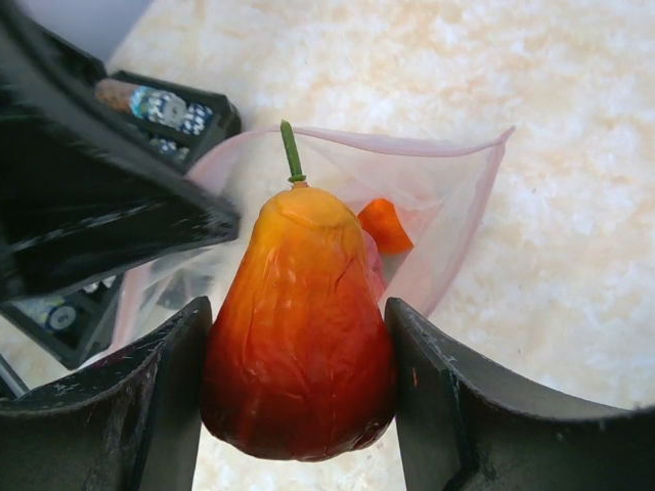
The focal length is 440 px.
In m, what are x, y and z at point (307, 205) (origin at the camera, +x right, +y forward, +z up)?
(-0.006, 0.124, 0.011)

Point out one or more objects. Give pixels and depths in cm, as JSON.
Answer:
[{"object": "red-orange pear-shaped fruit", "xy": [301, 327], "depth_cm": 10.9}]

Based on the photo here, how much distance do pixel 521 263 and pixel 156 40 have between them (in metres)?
0.594

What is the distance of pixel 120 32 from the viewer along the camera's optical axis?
69.6 centimetres

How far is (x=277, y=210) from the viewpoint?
123 mm

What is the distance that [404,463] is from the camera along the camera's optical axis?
0.121 metres

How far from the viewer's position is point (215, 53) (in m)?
0.597

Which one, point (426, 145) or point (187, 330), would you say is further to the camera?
point (426, 145)

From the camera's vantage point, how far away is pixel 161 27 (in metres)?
0.657

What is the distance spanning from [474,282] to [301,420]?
31.7 cm

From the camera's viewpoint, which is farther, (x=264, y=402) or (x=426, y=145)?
(x=426, y=145)

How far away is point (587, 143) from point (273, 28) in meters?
0.403

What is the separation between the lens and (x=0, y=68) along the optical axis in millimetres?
100

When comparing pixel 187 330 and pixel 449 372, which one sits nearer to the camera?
pixel 449 372

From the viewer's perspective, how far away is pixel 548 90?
43.2cm

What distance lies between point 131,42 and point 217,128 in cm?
31.5

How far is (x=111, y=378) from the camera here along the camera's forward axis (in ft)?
0.262

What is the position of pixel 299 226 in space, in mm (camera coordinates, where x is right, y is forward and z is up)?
(-8, 120, 5)
